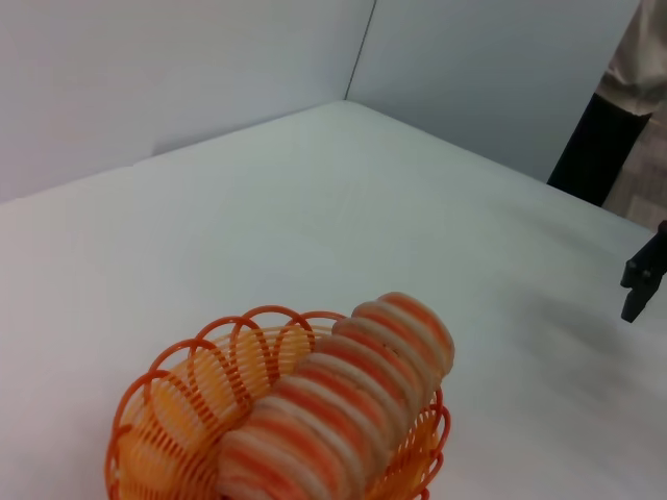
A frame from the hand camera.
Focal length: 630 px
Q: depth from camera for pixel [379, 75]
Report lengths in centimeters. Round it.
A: 85 cm
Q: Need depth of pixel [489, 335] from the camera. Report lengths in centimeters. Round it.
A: 47 cm
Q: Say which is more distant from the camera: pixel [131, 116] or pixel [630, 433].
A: pixel [131, 116]
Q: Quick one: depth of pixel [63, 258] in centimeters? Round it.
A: 41 cm
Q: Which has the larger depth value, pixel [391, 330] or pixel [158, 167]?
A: pixel [158, 167]
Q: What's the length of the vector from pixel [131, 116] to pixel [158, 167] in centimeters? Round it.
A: 5 cm
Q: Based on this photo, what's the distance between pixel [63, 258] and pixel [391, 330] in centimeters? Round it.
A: 23 cm
